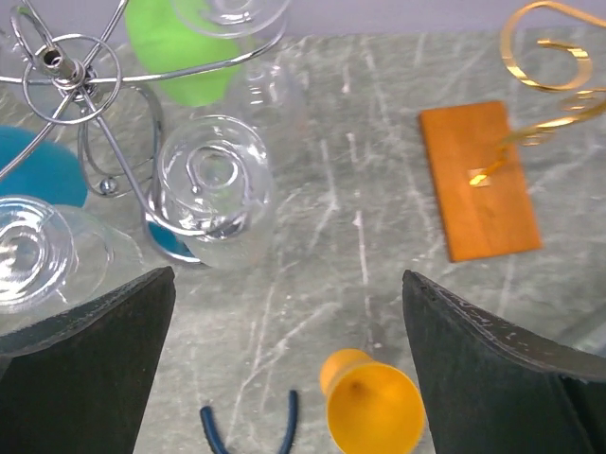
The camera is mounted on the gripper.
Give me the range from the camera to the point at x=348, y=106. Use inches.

~23.0 inches.

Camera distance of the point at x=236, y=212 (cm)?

~21.3 centimeters.

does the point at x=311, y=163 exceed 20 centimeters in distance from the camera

Yes.

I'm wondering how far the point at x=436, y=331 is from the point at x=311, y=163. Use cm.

~47.1 centimeters.

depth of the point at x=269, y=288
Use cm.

~52.9 centimeters.

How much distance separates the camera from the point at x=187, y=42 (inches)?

~12.5 inches.

